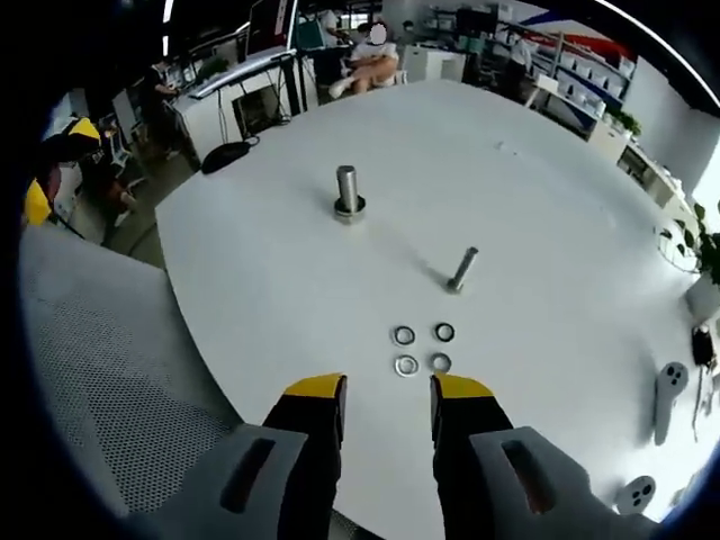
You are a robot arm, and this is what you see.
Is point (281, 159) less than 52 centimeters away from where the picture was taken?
yep
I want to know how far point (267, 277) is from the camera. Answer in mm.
221 millimeters
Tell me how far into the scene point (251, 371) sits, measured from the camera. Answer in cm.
17.0 centimeters
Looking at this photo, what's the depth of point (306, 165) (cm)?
32.6 centimeters
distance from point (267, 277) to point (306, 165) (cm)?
19.7 centimeters
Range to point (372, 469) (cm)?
13.2 centimeters
